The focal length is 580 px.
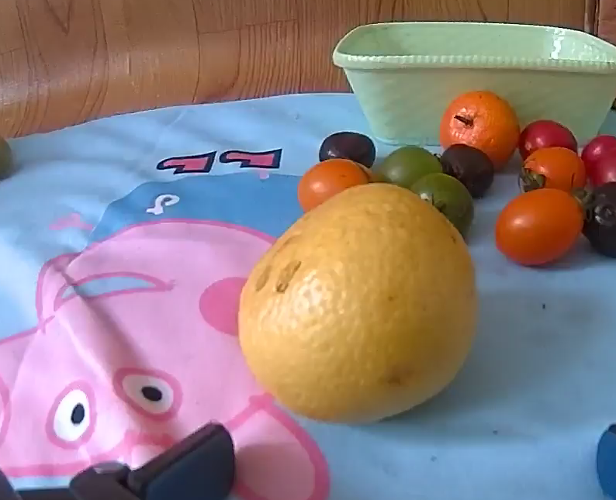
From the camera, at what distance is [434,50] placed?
0.42 metres

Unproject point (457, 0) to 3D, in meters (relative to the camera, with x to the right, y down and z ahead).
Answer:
(0.116, -0.212, 0.442)

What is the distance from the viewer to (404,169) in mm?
241

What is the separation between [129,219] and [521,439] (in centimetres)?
21.2

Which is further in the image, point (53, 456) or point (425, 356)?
point (53, 456)

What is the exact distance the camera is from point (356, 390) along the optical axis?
13.0cm

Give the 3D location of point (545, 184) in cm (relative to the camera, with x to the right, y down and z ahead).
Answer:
(10.1, -2.9, 23.3)

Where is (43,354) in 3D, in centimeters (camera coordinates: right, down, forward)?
(-10.1, 3.6, 20.0)

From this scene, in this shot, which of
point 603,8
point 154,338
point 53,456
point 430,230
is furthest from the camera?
point 603,8

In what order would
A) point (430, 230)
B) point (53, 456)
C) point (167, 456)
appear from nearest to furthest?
point (167, 456), point (430, 230), point (53, 456)

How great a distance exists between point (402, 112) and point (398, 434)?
7.90 inches

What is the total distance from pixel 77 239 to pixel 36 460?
13.6cm

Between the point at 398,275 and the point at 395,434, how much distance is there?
5.1 cm

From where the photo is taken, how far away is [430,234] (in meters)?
0.14

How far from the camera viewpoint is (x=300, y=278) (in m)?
0.13

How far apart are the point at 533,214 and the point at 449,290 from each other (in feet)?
0.28

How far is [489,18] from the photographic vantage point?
0.45 m

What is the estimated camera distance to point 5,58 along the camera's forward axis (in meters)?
0.49

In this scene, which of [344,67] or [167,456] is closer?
[167,456]

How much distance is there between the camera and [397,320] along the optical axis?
125 mm

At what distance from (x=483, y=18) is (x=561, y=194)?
31.1 centimetres

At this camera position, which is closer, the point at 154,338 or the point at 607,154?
the point at 154,338

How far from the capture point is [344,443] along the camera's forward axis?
151mm
